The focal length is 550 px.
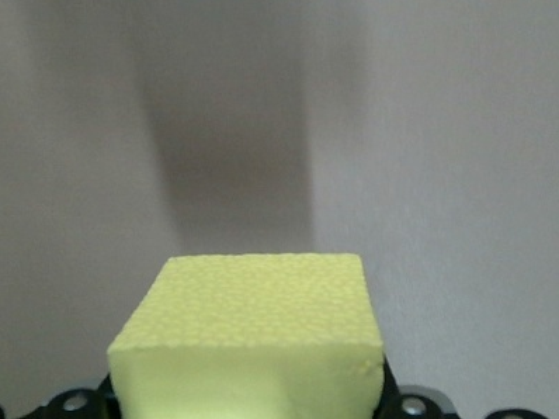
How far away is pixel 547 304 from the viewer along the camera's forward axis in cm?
26.5

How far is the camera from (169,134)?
250 millimetres

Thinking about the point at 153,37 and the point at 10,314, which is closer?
the point at 153,37

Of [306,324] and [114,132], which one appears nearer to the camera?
[306,324]

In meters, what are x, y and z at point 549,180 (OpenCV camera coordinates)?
(0.125, -0.013, 0.247)

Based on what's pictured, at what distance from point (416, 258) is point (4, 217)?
0.20m

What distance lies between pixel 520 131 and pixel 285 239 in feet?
0.39

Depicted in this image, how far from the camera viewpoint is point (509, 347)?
27.3cm

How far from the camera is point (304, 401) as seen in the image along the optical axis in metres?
0.12

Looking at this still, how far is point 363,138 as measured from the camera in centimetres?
24.6

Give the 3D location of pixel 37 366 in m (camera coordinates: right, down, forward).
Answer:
(-0.124, 0.080, 0.289)

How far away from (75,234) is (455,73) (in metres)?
0.19

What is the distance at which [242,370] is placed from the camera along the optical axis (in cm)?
11.9

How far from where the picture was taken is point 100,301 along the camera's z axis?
0.28 m

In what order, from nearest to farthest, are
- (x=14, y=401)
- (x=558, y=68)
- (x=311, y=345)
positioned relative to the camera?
1. (x=311, y=345)
2. (x=558, y=68)
3. (x=14, y=401)

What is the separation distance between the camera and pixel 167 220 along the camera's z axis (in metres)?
0.26

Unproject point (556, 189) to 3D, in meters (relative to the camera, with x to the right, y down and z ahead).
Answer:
(0.129, -0.010, 0.248)

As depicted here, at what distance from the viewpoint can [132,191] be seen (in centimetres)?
25.9

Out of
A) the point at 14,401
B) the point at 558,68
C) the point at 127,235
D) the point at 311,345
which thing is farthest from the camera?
the point at 14,401

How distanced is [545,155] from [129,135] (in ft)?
0.63

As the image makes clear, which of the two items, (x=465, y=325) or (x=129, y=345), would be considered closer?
(x=129, y=345)

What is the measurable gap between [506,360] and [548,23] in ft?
0.54

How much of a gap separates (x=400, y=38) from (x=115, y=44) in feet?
0.41
